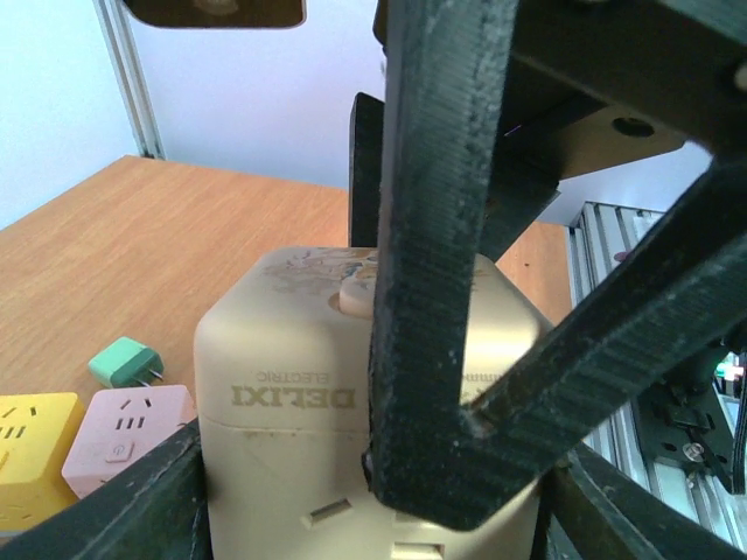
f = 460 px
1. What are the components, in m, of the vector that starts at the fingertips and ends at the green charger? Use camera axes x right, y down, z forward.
(-0.207, 0.040, 0.287)
